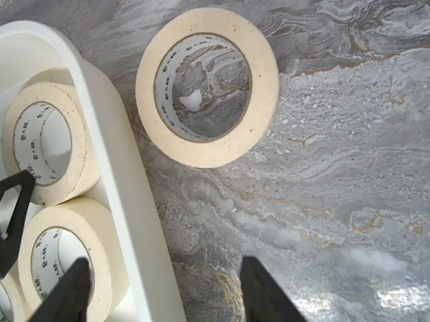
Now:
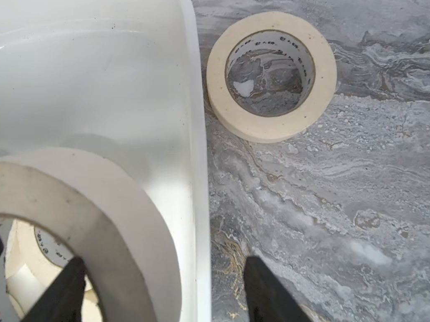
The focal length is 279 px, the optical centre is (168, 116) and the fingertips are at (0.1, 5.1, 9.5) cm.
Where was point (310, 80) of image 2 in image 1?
[251, 79]
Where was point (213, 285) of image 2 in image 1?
out of view
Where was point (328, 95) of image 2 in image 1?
[272, 95]
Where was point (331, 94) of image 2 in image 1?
[274, 93]
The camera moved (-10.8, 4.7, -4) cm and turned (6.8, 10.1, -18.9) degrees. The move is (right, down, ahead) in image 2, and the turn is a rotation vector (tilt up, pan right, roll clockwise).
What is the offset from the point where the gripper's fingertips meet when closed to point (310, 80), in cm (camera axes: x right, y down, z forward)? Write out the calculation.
In image 1: (251, 79)
Lens distortion: small
Corrected for the turn = (251, 79) rotated by (-6.8, -10.1, 18.9) degrees = (202, 132)
Disparity in x = 202 - 310 = -108 px
Pixels from centre = 202 - 168 = 34 px
Depth = (focal length * move right - pixels from centre * move ahead) / disparity = (279 * (-10.8) - 34 * (-4)) / (-108) = (-3013.2 - (-136)) / (-108) = -2877.2 / (-108) = 26.6 cm
Right of the camera ≈ 13.6 cm
Down from the camera ≈ -3.2 cm
Offset = (right, down, depth) - fingertips = (13.6, -3.2, 26.6) - (0.1, 5.1, 9.5) = (13.5, -8.3, 17.1) cm
Is that point where the fingertips would close? no
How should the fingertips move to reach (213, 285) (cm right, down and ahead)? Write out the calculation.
In image 1: out of view, so can't triangulate
Estimated depth ≈ 26.8 cm
Right of the camera ≈ 4.3 cm
Down from the camera ≈ 15.2 cm
Offset = (right, down, depth) - fingertips = (4.3, 15.2, 26.8) - (0.1, 5.1, 9.5) = (4.2, 10.1, 17.3) cm
Is that point where the fingertips would close? no
